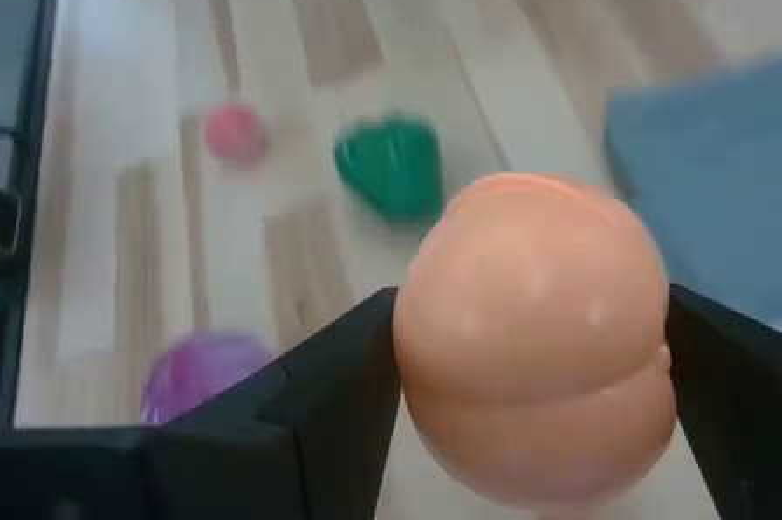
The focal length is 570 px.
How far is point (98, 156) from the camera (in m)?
0.35
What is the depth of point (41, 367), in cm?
28.8
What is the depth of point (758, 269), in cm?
22.4
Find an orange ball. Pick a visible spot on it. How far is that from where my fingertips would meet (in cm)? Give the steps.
Where the fingertips would meet: at (531, 305), depth ≈ 10.9 cm
Orange ball: at (531, 344), depth ≈ 8.2 cm
Ahead = object depth − fingertip depth = 8.2 − 10.9 = -2.7 cm
Right of the fingertips ≈ -0.3 cm
Down from the fingertips ≈ 0.1 cm
Distance = √(ahead² + right² + down²) = √((-2.7)² + (-0.3)² + 0.1²) = 2.7 cm
